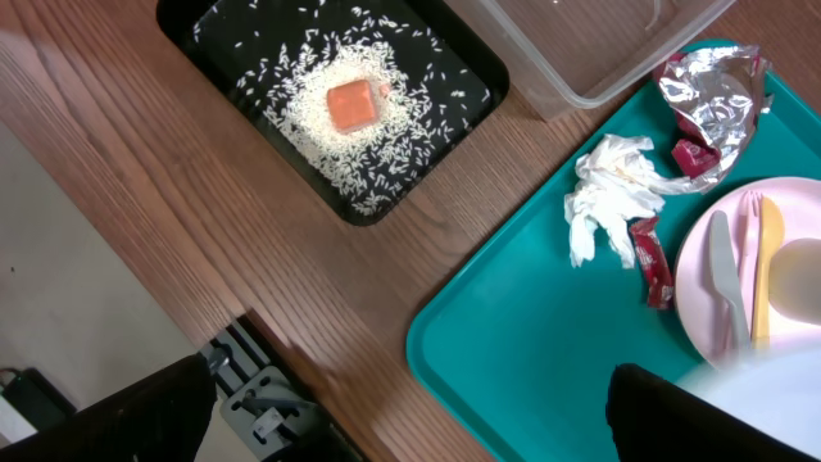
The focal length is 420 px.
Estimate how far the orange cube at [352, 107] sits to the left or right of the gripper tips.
Looks like 5.1 cm to the left.
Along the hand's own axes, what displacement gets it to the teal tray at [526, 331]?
It's 10.7 cm to the right, 18.0 cm down and 23.5 cm forward.
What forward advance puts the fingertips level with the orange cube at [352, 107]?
29.9 cm.
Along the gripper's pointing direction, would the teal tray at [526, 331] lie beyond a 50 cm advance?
No
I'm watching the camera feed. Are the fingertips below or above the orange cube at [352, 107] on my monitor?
In the frame, the fingertips are below the orange cube at [352, 107].
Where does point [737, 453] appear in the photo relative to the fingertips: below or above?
Point [737, 453] appears below the fingertips in the photo.
